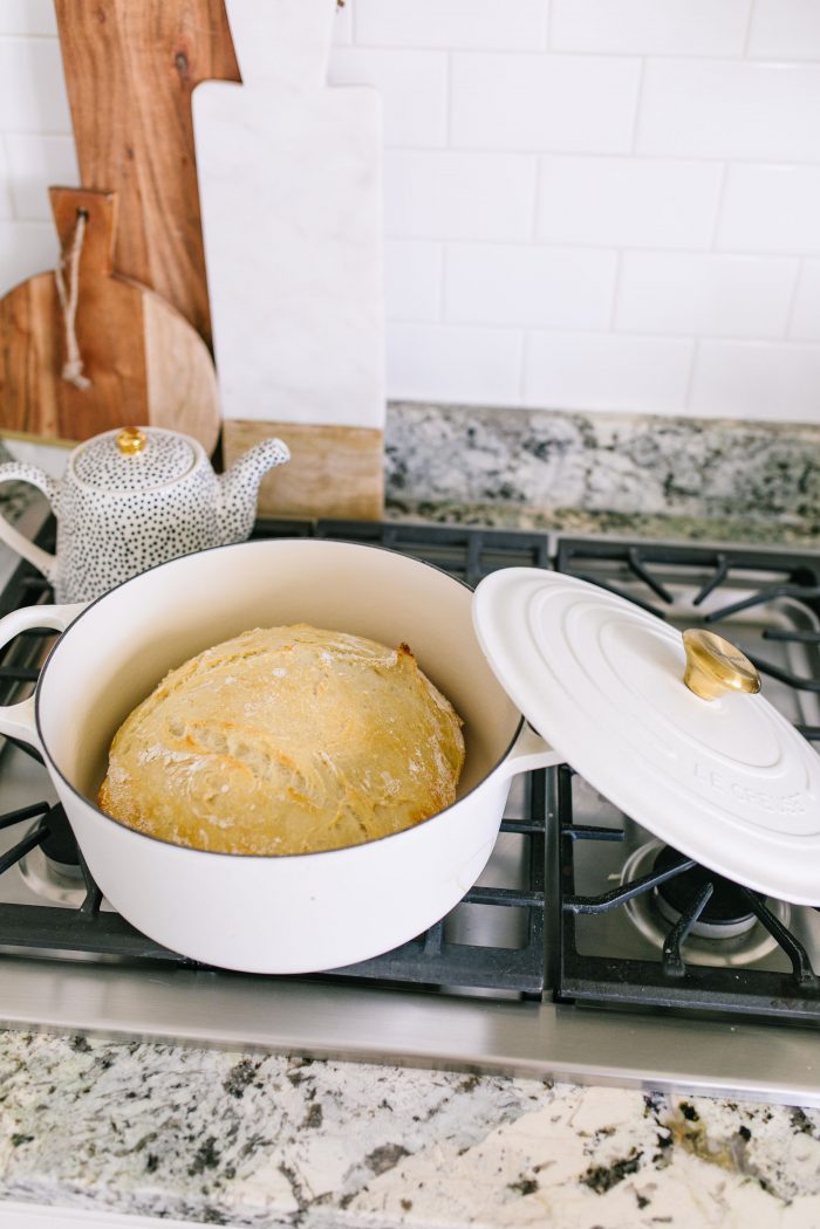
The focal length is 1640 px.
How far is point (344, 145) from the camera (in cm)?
108.9
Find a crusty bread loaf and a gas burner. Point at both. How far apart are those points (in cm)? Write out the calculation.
Crusty bread loaf: pixel (287, 746), depth ≈ 90.5 cm
Gas burner: pixel (715, 922), depth ≈ 93.2 cm
Gap across the image ≈ 26.2 cm
Depth gap = 93.2 - 90.5 = 2.7 cm
Distance = √(gap across the image² + depth gap²) = √(26.2² + 2.7²) = 26.3 cm
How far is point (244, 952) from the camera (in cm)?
84.9
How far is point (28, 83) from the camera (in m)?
1.130
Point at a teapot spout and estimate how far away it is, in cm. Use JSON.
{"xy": [246, 488], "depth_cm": 108.4}
